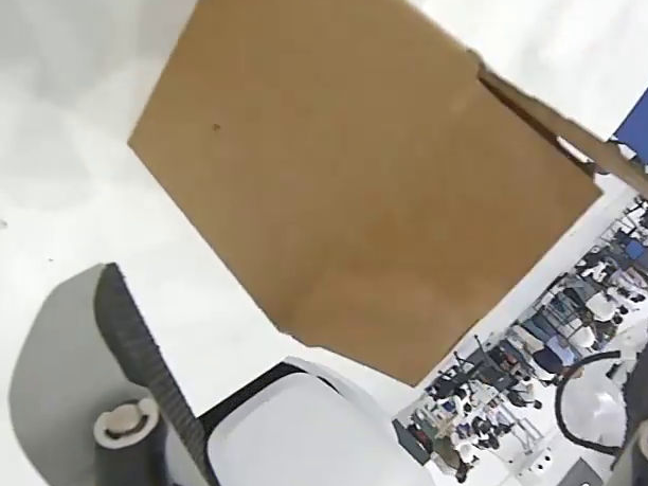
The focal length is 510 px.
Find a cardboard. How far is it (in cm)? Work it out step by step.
Location: (337, 146)
Edges: (223, 260), (440, 30)
Size in the image = sqrt((440 - 223)**2 + (260 - 30)**2) = 316 px
Real size ~ 7.5 cm
Distance = focal length * real size / size in the image = 510 * 7.5 / 316 = 12.1 cm
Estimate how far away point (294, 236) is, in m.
0.119
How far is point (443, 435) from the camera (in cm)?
649.1
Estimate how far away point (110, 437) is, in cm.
7.1
